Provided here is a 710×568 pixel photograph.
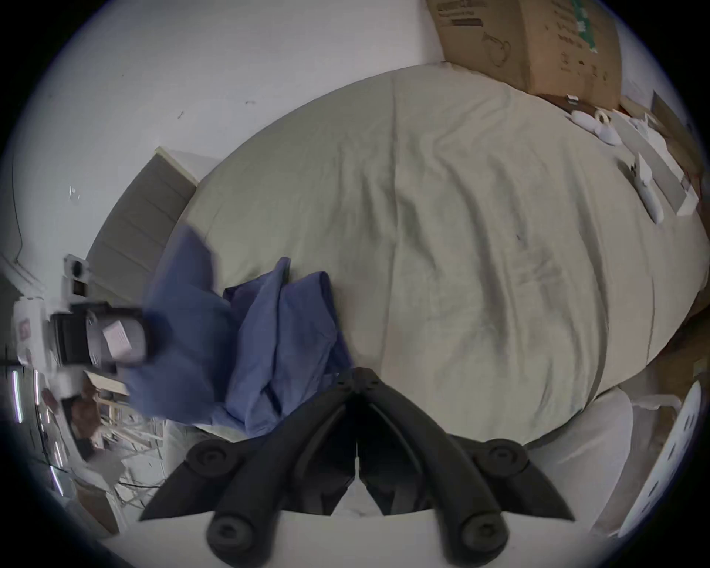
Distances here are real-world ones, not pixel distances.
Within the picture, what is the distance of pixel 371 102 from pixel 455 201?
1.503ft

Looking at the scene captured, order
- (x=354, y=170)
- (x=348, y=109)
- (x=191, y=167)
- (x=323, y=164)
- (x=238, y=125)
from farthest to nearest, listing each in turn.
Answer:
(x=191, y=167)
(x=238, y=125)
(x=348, y=109)
(x=323, y=164)
(x=354, y=170)

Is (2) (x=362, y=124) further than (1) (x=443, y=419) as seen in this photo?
Yes

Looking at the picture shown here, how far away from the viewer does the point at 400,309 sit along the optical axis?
18.6cm

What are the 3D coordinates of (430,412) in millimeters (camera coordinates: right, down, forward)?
(60, 101, 140)

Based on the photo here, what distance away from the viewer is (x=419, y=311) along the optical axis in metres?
0.18

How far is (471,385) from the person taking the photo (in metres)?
0.14

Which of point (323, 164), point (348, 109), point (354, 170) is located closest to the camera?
point (354, 170)

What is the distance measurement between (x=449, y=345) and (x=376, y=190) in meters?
0.21

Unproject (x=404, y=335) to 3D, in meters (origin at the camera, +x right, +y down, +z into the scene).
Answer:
(0.043, 0.044, 0.175)

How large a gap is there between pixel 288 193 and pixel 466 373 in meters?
0.38

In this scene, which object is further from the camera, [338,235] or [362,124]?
[362,124]

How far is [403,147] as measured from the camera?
0.928 feet

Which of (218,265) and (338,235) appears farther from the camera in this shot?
(218,265)

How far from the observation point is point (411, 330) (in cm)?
17.5

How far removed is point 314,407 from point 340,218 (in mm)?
237

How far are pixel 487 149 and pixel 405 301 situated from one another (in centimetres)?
25.5

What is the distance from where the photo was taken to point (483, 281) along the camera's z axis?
16.6cm

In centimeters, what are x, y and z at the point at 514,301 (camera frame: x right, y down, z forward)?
(13.8, 1.4, 14.7)

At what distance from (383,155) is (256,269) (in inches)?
10.41

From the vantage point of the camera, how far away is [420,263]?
0.644ft

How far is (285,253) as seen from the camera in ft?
0.92

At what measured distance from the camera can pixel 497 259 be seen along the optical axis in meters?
0.17
